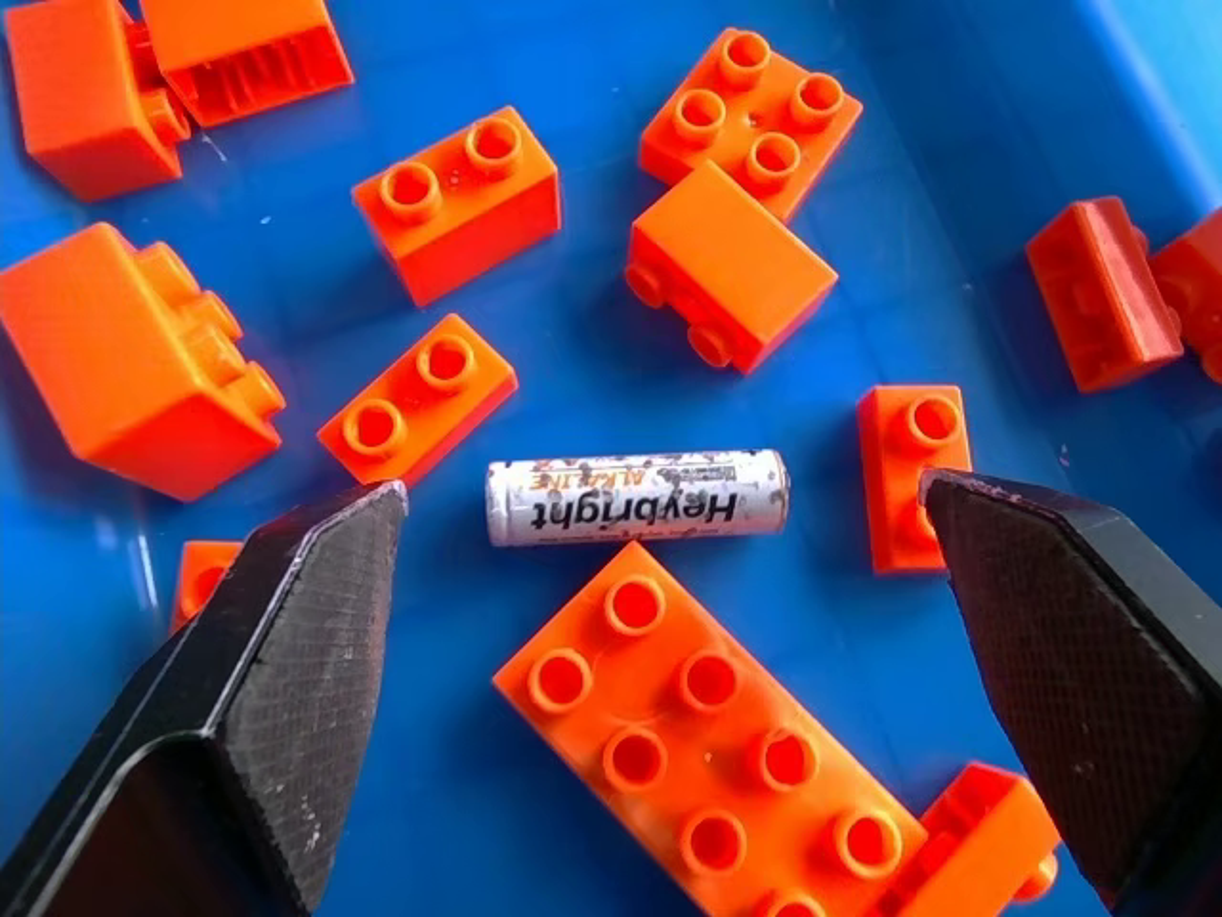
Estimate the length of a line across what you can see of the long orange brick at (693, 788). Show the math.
Actual size ~ 3.1 cm
Edge pixels: (640, 843), (788, 693)
Size in pixels = sqrt((788 - 640)**2 + (843 - 693)**2) = 211 px
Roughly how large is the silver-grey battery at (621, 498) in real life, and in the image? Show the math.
Actual size ~ 4.9 cm
Edge pixels: (485, 505), (790, 490)
Size in pixels = sqrt((790 - 485)**2 + (505 - 490)**2) = 305 px
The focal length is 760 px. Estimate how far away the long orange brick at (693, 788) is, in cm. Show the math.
Distance = focal length * actual size / size in pixels = 760 * 3.1 / 211 = 11.2 cm
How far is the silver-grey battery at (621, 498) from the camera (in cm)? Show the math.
Distance = focal length * actual size / size in pixels = 760 * 4.9 / 305 = 12.2 cm
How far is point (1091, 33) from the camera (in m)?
0.147
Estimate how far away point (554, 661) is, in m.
0.113
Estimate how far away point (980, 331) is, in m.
0.145
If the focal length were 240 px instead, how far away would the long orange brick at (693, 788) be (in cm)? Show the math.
Distance = focal length * actual size / size in pixels = 240 * 3.1 / 211 = 3.5 cm
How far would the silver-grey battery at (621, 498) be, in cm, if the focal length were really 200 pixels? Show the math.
Distance = focal length * actual size / size in pixels = 200 * 4.9 / 305 = 3.2 cm
